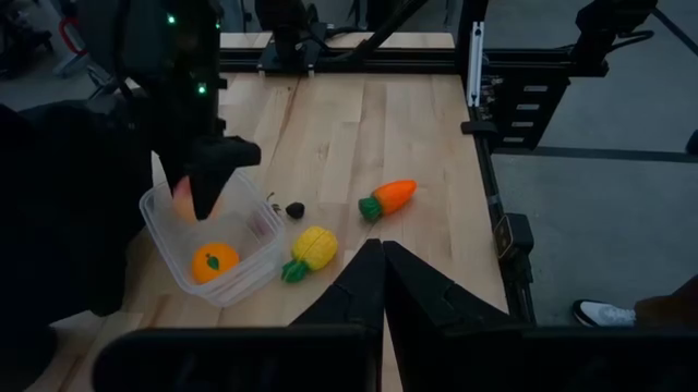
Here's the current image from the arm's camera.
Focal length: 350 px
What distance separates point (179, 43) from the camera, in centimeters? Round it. About 28 cm.
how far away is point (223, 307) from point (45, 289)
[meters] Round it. About 0.17 m.
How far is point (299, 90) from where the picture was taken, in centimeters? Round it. About 72 cm.
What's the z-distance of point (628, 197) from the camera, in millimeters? About 1600 mm.
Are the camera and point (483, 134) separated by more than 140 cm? No.
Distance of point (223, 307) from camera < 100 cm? Yes.
